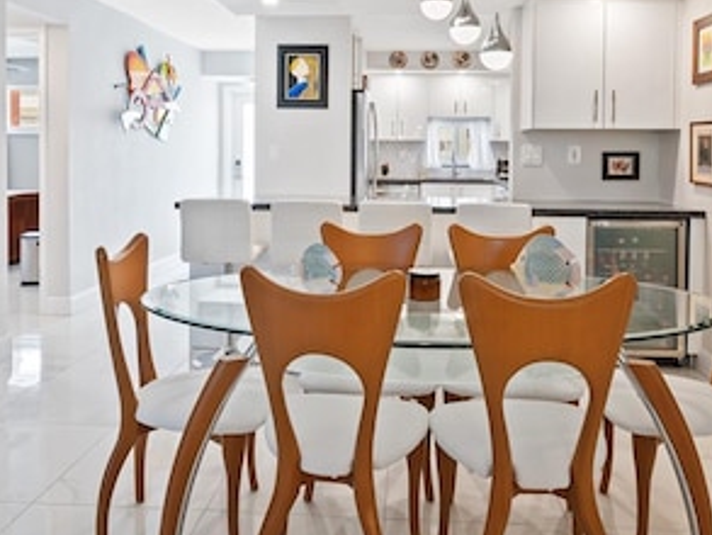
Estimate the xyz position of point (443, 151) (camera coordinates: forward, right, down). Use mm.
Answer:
(7385, 920, -1237)

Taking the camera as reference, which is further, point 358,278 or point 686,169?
point 686,169

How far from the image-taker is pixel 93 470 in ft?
9.77

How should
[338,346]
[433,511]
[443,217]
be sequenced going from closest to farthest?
1. [338,346]
2. [433,511]
3. [443,217]

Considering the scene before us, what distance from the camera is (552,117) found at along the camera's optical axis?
4.57 meters

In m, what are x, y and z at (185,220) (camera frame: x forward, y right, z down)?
(4.26, -1.01, -0.30)

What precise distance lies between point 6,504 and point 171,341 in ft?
7.56

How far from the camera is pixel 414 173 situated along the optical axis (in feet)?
24.9

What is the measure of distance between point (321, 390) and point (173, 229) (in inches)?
228

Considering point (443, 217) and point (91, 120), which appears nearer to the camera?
point (443, 217)

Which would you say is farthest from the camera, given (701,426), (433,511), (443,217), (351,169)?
(351,169)

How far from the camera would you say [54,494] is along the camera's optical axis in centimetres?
278

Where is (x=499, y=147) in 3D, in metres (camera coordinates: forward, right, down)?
(7.40, 1.51, -1.29)

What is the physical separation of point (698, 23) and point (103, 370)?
408 centimetres

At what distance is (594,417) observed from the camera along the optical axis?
179 cm

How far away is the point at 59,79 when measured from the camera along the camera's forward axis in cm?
540

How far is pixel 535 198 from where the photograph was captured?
498cm

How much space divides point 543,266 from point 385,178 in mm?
4868

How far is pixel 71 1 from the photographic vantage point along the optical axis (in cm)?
534

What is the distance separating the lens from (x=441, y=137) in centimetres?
735

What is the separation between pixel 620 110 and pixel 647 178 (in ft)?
1.98

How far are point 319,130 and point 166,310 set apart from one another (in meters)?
3.33
